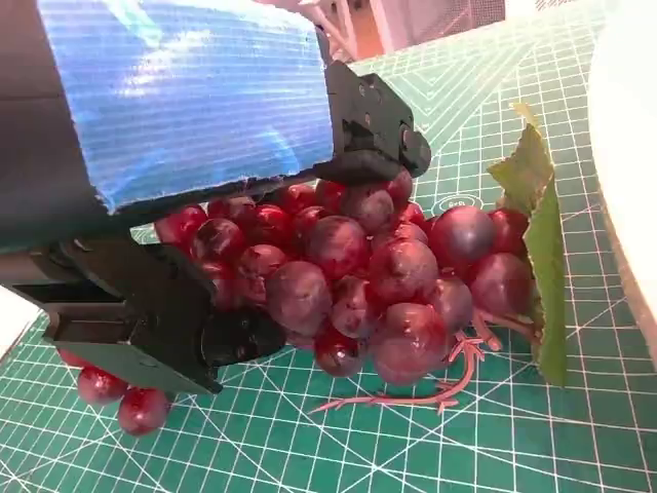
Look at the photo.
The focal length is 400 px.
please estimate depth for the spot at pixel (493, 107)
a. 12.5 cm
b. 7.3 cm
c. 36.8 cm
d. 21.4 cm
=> d.
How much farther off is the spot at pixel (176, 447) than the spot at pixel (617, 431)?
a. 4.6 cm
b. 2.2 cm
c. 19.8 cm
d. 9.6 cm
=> a.
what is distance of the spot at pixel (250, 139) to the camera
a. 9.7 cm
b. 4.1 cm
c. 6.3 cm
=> c.
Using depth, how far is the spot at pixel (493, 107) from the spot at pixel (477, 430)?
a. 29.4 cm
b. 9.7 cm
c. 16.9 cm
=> c.
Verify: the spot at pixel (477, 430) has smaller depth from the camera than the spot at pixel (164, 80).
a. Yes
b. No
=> b.
